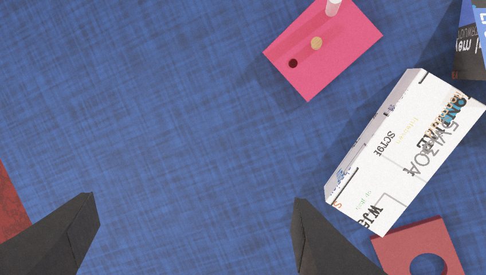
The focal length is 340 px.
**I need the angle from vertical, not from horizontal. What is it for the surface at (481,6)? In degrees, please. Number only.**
52

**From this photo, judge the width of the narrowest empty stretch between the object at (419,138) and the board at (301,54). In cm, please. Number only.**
4

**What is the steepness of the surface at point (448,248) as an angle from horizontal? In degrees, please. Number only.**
0

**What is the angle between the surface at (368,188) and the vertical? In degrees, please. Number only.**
90

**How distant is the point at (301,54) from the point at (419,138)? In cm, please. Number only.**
12

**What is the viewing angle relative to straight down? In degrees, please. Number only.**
16

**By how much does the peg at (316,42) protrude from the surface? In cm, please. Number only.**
2

